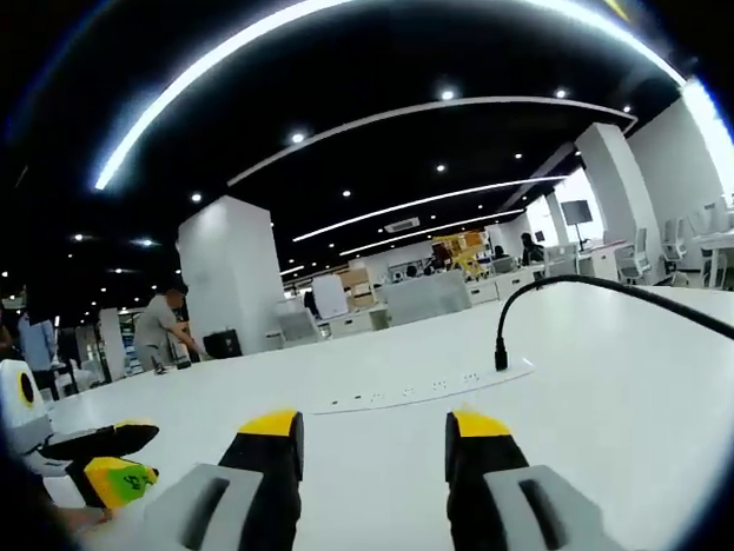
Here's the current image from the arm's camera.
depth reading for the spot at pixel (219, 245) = 9 feet
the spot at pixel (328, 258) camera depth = 18 feet
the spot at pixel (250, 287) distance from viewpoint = 9 feet
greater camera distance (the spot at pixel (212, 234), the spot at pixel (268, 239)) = the spot at pixel (268, 239)
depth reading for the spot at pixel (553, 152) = 12 feet
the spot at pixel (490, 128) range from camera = 10 feet
